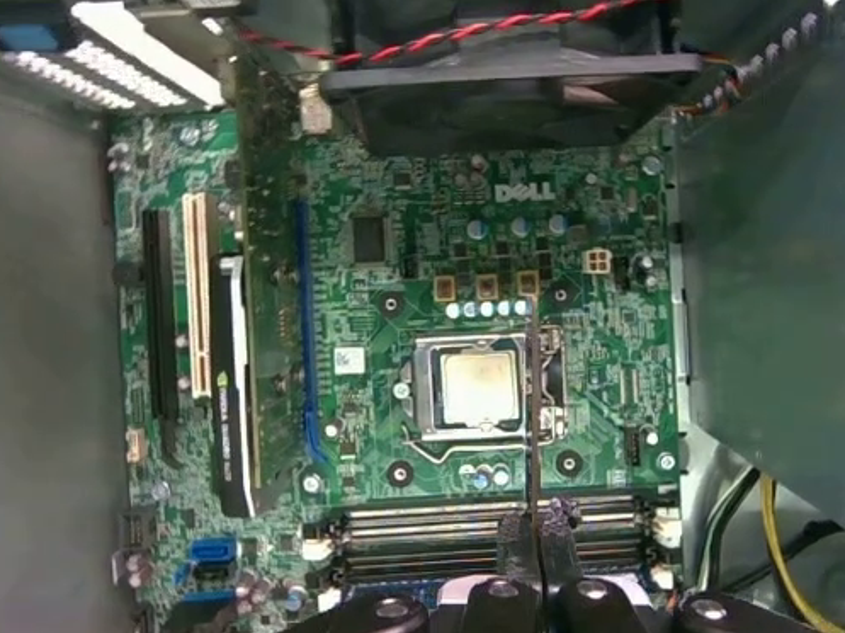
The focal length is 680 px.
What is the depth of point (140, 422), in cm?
29.4
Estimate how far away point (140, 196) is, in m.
0.30
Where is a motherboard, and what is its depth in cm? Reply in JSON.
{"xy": [356, 329], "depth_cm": 29.9}
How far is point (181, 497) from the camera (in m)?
0.29
